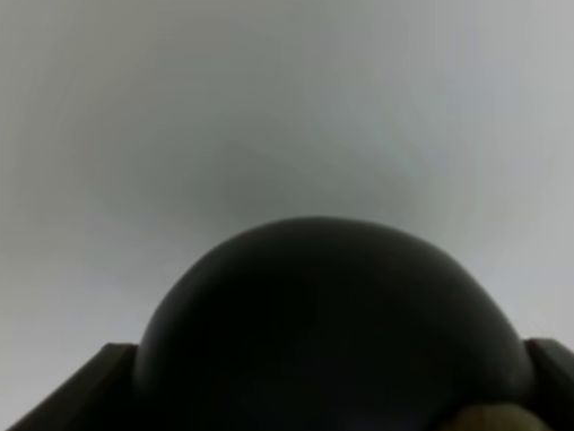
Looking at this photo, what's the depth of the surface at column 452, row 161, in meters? About 0.144m
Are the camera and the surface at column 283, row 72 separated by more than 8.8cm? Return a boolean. True
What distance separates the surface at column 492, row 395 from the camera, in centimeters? About 8.7cm
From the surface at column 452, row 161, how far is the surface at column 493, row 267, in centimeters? About 2.6cm
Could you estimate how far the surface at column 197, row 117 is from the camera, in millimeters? About 143mm
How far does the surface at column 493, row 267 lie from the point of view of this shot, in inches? About 6.0in
